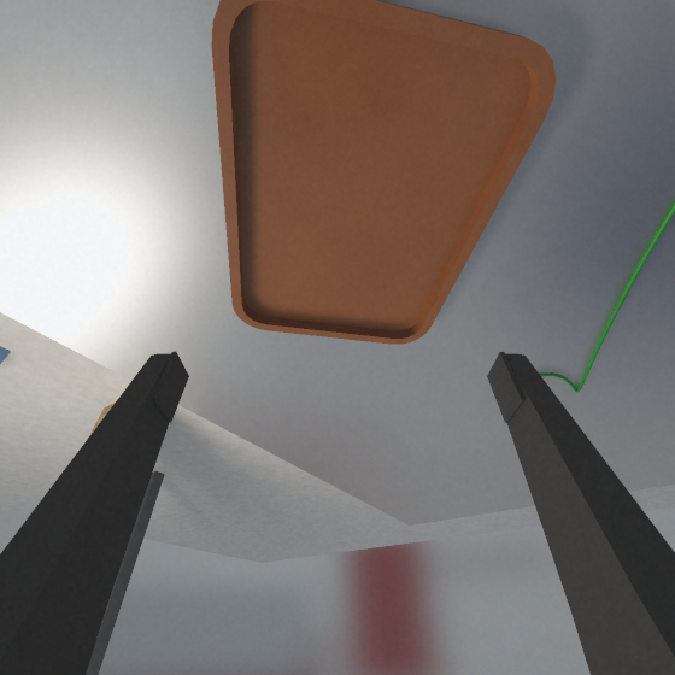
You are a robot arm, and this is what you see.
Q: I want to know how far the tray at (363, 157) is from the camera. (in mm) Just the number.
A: 166
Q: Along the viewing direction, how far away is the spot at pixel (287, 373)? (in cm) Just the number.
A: 30.4
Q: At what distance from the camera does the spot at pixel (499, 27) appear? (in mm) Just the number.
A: 133
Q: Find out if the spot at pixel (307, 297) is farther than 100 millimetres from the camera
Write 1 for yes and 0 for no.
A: 1
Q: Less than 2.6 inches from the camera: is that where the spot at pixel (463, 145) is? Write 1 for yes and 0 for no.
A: 0
